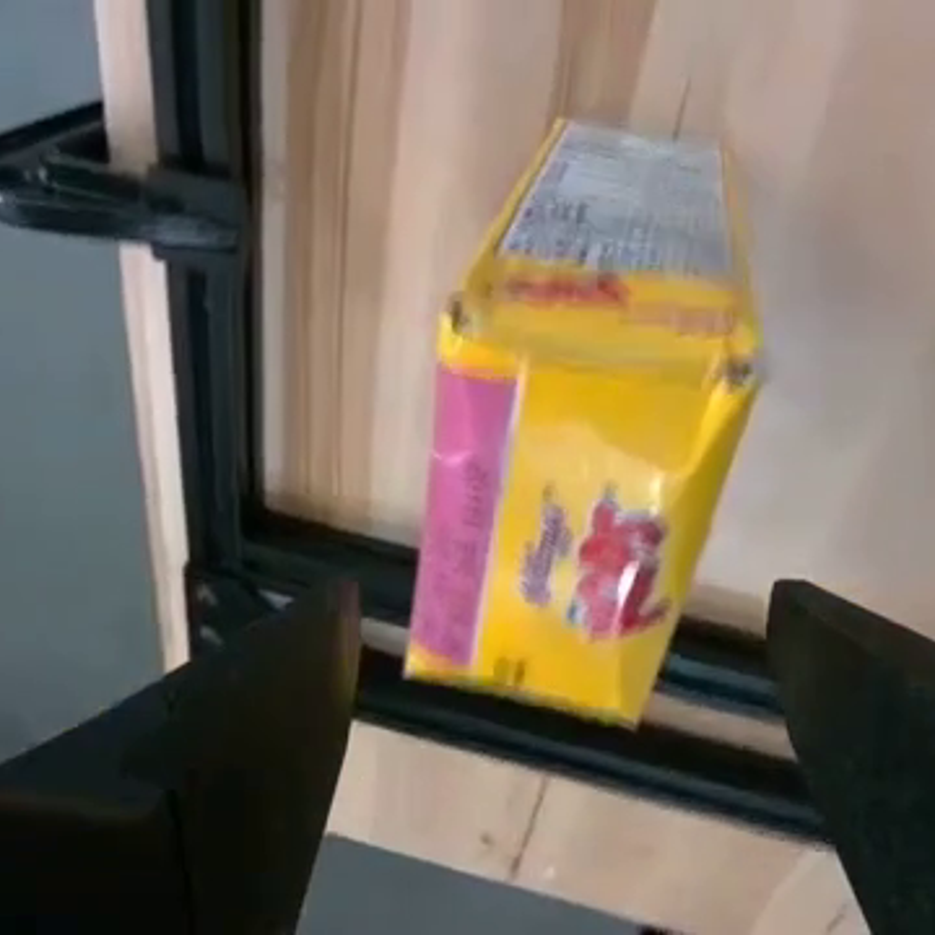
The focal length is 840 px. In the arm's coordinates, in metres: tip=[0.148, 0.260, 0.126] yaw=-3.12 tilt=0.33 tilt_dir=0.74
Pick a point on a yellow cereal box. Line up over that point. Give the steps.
Yellow cereal box: at (588, 414)
Going straight down, the gripper lands at: (591, 566)
Error right in the image ≈ -0.001 m
Error up in the image ≈ 0.024 m
Image right, in the arm's axes = (cos(yaw), sin(yaw)) = (cos(-3.12), sin(-3.12)) = (-1.000, -0.022)
Image up, in the arm's axes = (-sin(yaw), cos(yaw)) = (0.022, -1.000)
Move = error right × image right + error up × image up = -0.001 × (-1.000, -0.022) + 0.024 × (0.022, -1.000) = (0.002, -0.024) m
Target = tip + move = (0.148, 0.260) + (0.002, -0.024) = (0.150, 0.236) m
Length of the move = √(0.002² + (-0.024)²) = 0.024 m
Lined up already (within 0.02 m)? 0.024 ≥ 0.02, so no
